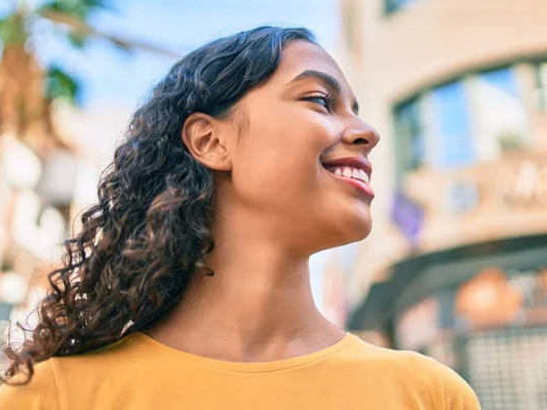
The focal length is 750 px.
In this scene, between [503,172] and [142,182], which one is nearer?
[142,182]

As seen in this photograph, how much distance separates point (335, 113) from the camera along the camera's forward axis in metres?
2.07

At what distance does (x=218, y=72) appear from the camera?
7.07 feet

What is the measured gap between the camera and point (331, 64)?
2.15m

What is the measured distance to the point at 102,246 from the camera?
195 centimetres

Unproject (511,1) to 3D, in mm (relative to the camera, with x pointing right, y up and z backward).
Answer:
(4995, 4274, -15706)

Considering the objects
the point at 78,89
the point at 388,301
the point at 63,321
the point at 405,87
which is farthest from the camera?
the point at 388,301

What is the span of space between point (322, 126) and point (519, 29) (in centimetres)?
1464

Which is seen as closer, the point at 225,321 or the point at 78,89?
the point at 225,321

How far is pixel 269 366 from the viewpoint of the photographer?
5.97ft

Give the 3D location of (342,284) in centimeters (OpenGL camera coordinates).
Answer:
(303, -350, -3294)

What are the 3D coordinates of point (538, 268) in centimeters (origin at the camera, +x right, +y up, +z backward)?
(523, -125, -1478)

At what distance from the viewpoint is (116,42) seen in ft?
41.6

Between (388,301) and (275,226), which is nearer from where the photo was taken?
(275,226)

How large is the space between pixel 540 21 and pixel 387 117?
4.04 metres

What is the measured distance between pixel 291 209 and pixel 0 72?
11.7 metres

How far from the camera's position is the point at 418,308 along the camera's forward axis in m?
18.0

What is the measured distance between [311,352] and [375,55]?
17026 millimetres

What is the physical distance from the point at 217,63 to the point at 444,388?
1.10 metres

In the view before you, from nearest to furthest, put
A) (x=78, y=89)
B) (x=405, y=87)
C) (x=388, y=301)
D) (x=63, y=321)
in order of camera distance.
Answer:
(x=63, y=321)
(x=78, y=89)
(x=405, y=87)
(x=388, y=301)

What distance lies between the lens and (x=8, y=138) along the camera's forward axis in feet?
80.7

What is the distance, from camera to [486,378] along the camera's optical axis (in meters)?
15.0

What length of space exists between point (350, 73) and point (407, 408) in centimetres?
2189
